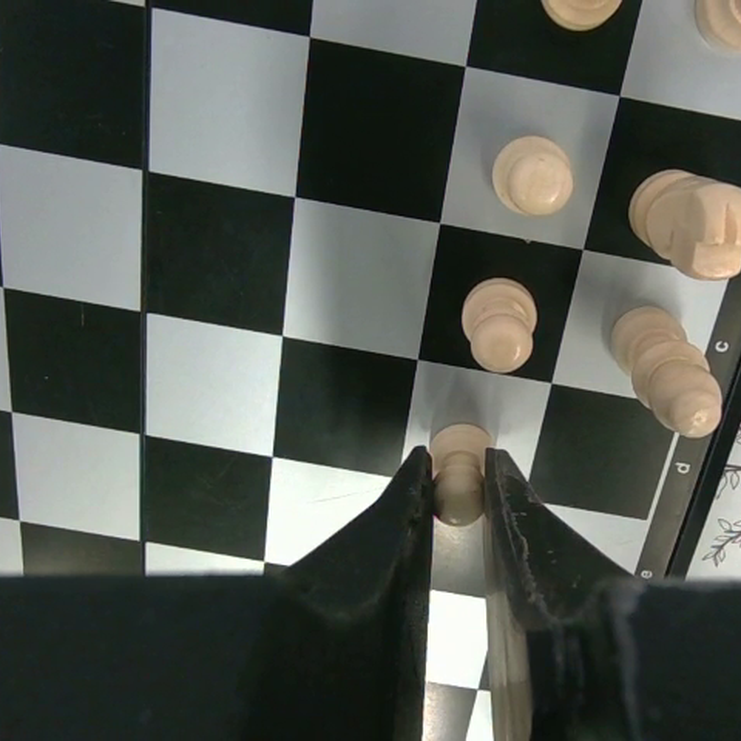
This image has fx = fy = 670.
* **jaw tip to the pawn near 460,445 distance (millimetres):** 4
